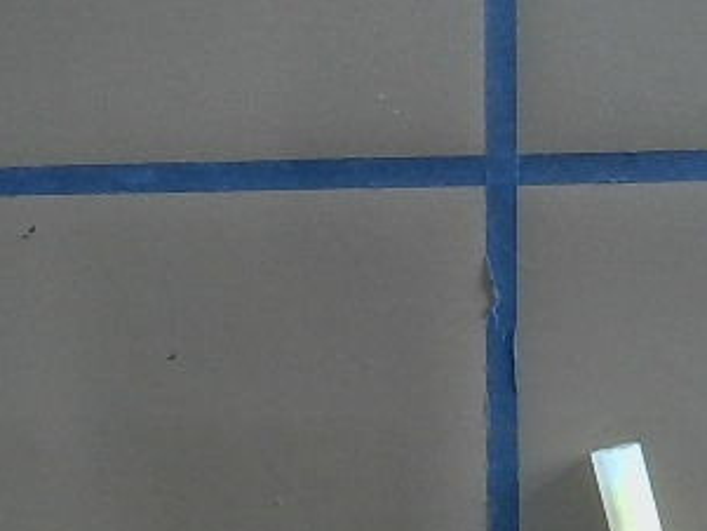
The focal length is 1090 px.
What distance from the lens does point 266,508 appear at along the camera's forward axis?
357 mm

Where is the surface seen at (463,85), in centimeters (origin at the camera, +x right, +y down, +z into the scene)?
(3.6, -5.9, 35.4)

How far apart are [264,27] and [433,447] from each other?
0.492 feet

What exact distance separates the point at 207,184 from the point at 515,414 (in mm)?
127

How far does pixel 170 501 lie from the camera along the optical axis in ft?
1.187

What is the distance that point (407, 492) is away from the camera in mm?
350

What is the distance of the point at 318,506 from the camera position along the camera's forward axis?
354 millimetres

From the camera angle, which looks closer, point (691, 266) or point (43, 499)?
point (691, 266)

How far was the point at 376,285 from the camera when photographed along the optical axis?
35.5cm

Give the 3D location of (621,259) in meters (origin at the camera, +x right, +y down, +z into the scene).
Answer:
(0.086, -0.002, 0.343)

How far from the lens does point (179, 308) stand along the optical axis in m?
0.365

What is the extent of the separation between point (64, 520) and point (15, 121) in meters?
0.136

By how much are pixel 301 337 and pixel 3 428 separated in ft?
0.349

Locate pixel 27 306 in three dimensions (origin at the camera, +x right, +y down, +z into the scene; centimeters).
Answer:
(-11.0, 1.4, 37.3)

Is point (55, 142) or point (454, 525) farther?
point (55, 142)

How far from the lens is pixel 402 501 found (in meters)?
0.350

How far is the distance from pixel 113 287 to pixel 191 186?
0.043m

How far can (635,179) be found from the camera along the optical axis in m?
0.344

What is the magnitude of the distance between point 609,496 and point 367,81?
15.5cm

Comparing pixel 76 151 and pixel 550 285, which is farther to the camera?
pixel 76 151

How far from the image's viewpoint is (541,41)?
0.350m
